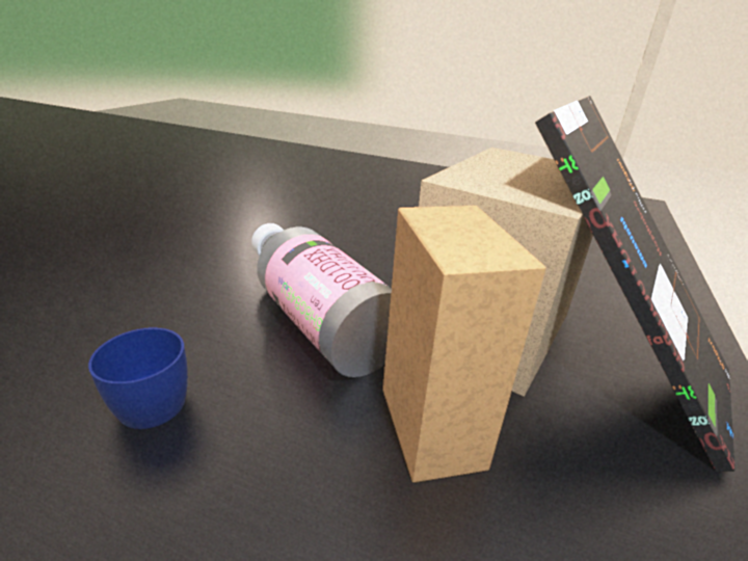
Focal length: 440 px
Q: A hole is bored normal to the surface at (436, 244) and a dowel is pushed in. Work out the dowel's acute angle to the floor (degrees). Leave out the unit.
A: 90
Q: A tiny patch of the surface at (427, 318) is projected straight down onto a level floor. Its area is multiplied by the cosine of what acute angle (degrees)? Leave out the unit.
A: 90
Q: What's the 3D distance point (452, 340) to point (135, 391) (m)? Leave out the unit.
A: 0.16
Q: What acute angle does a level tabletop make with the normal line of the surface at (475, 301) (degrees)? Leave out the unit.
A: 0
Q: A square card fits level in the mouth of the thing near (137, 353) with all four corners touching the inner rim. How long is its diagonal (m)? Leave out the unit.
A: 0.04
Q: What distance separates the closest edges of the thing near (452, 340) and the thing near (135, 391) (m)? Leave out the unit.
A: 0.11
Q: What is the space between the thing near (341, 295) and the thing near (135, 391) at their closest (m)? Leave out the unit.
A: 0.07
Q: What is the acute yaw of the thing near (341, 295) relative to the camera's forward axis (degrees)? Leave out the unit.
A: 37
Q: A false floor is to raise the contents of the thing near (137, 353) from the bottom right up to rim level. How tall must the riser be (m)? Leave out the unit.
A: 0.03
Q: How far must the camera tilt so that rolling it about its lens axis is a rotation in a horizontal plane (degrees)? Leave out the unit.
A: 60
